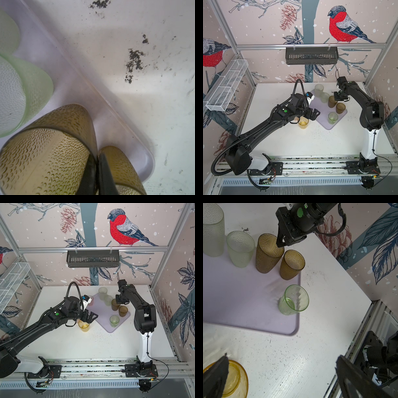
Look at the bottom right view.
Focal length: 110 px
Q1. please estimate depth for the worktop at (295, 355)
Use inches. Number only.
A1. 12.9

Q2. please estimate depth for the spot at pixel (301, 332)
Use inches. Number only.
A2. 14.2

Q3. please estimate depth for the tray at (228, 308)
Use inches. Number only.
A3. 10.7

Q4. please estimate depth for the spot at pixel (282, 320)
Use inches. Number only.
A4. 13.4

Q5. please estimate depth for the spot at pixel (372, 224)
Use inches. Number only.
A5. 19.6

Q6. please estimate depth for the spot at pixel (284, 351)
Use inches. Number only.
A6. 12.4

